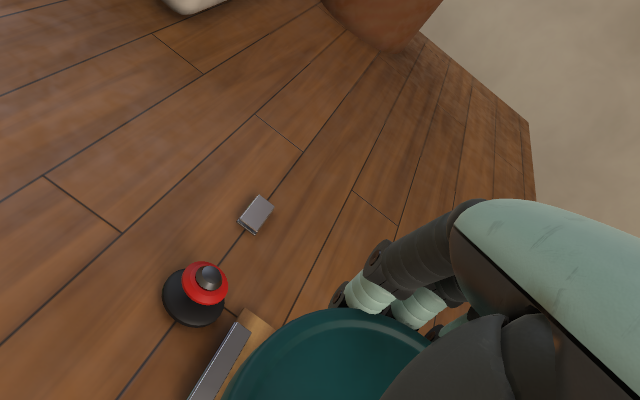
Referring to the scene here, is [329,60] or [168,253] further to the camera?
[329,60]

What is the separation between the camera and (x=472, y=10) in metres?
2.61

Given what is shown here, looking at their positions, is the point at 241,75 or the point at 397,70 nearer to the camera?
the point at 241,75

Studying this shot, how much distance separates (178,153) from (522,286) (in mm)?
588

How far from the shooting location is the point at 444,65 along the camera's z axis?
4.896 feet

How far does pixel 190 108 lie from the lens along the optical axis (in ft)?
2.26

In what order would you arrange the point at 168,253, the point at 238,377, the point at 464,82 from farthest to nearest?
the point at 464,82 → the point at 168,253 → the point at 238,377

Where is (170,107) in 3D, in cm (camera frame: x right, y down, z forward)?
(-20.8, -12.9, 66.7)

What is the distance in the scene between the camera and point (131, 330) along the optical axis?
0.45 meters

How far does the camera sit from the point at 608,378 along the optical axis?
0.185 feet

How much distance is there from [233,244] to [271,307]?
89mm

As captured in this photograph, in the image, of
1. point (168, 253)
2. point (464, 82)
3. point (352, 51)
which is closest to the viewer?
point (168, 253)

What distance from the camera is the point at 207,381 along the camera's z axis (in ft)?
1.44

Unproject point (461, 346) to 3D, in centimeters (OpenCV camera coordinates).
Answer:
(2.2, 2.3, 7.5)

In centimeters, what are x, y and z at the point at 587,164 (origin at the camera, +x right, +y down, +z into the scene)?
(159.2, -21.1, 285.5)

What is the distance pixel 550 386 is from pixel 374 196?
0.75m

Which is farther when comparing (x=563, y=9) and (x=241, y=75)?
(x=563, y=9)

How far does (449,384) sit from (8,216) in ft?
1.60

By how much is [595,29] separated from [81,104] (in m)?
2.67

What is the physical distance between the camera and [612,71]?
2.56 metres

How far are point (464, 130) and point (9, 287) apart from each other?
107.8 centimetres

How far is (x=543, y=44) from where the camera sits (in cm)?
259.2

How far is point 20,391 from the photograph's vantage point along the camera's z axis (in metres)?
0.37
